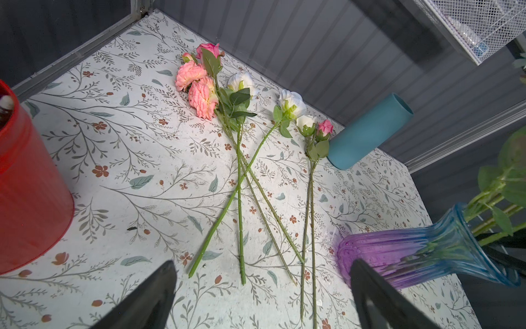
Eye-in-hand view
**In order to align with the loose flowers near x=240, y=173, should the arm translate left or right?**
left

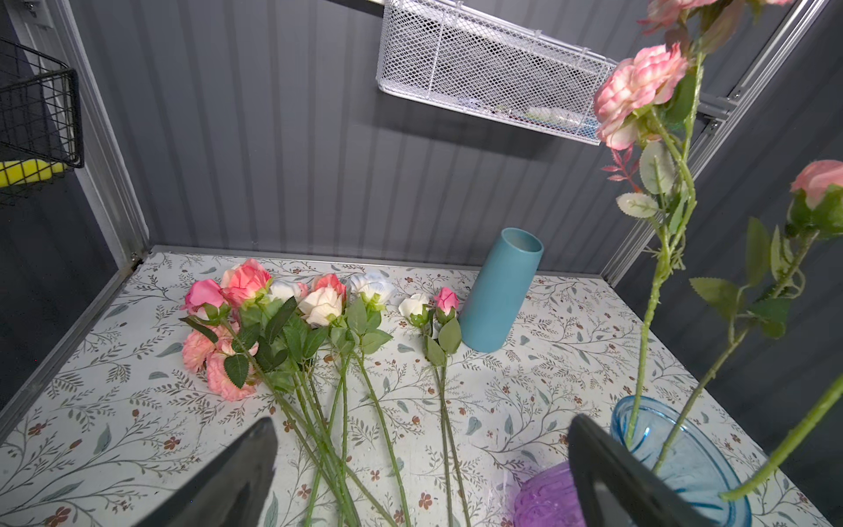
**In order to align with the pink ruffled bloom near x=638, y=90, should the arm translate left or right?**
right

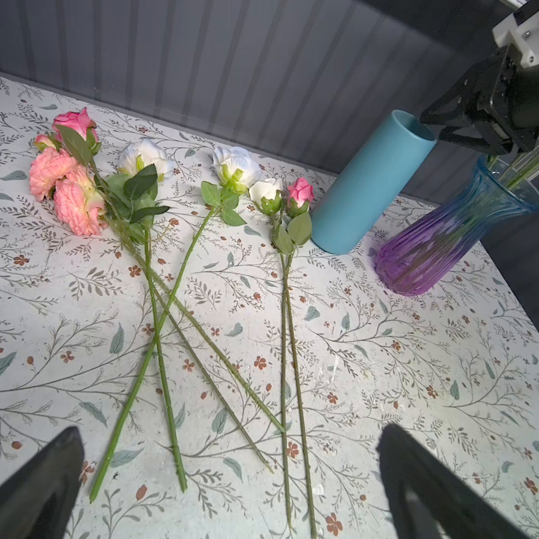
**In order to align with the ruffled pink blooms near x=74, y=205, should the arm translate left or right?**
left

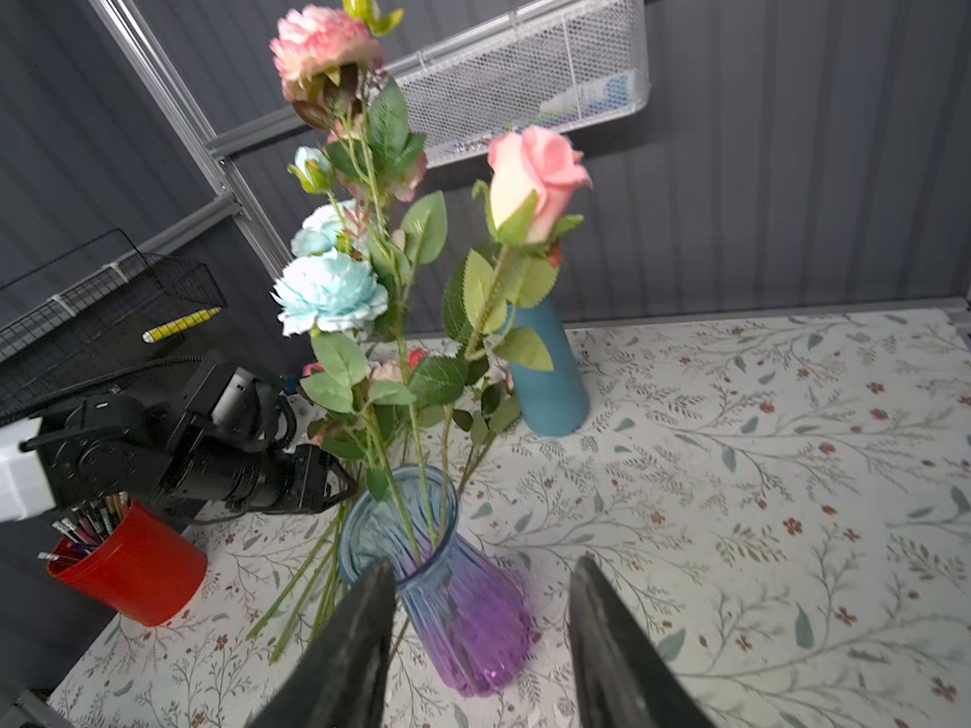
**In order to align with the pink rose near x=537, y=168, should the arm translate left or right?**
right

